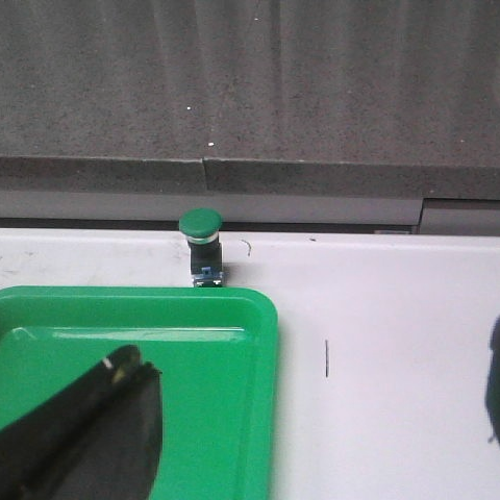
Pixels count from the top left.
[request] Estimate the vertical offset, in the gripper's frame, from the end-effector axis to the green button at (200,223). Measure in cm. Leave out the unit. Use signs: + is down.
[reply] +7.7
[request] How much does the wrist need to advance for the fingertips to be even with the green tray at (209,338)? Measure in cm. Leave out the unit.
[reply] 29.3
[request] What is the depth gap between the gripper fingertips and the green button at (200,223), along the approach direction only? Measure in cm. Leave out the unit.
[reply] 33.4
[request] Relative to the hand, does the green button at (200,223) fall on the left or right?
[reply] left
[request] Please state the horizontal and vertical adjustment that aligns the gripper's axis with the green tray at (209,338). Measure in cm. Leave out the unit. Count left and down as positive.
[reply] (+9.2, +16.9)
